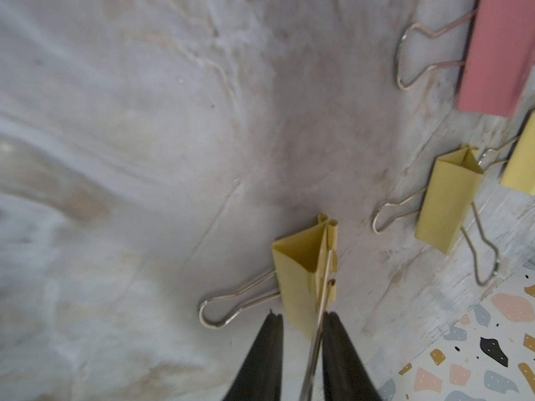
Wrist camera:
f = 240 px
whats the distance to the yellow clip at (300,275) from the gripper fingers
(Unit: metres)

Approximately 0.019 metres.

